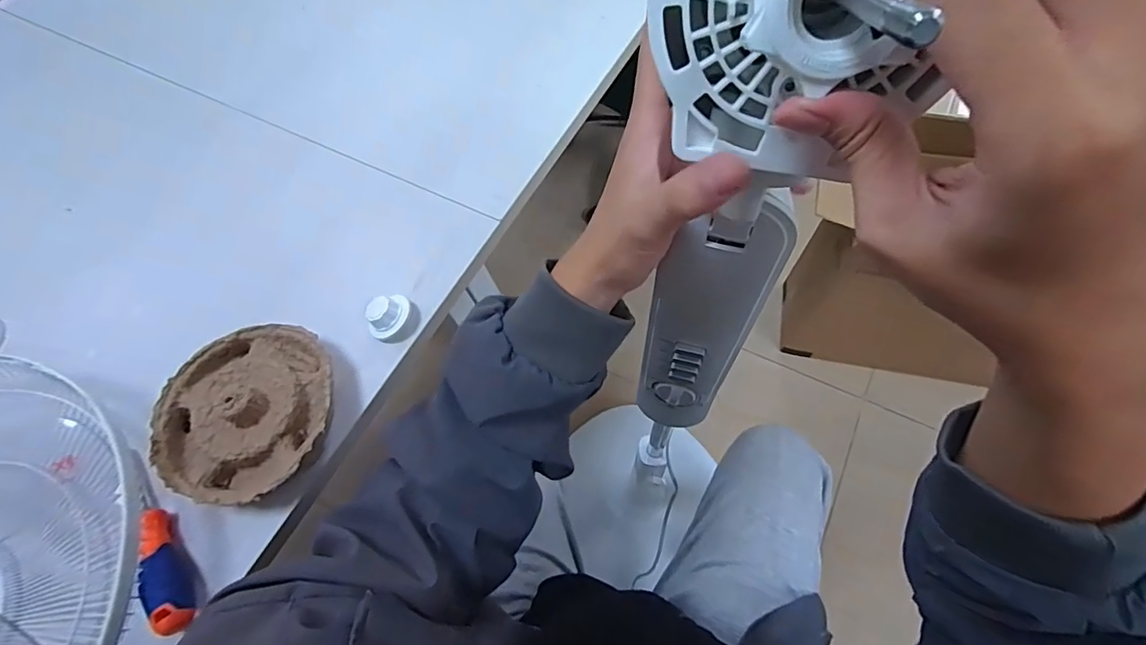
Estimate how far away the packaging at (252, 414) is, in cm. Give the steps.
Opposite edges: (151, 412), (331, 411)
Real size ≈ 16.6 cm
Size in pixels = sqrt((331 - 151)^2 + (412 - 411)^2) = 180 px
Focal length ≈ 510 px
Depth = focal length * real size / size in pixels = 510 * 16.6 / 180 = 47.0 cm
